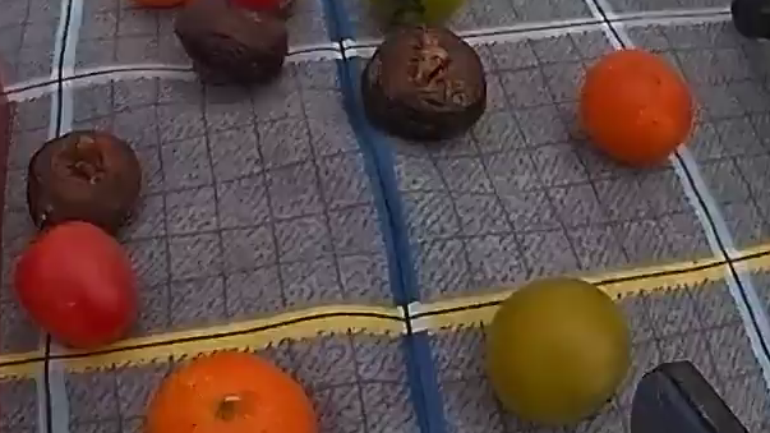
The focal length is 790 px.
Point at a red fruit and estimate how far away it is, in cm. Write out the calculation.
Position in the image: (72, 281)
Edges: (34, 240), (124, 330)
Size in the image = sqrt((124 - 34)^2 + (330 - 240)^2) = 127 px
Real size ≈ 3.4 cm
Depth = focal length * real size / size in the image = 790 * 3.4 / 127 = 21.1 cm
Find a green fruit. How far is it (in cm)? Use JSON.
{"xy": [561, 332], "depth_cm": 17.3}
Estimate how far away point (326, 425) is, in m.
0.192
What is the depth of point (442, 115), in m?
0.239
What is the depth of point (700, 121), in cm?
25.0
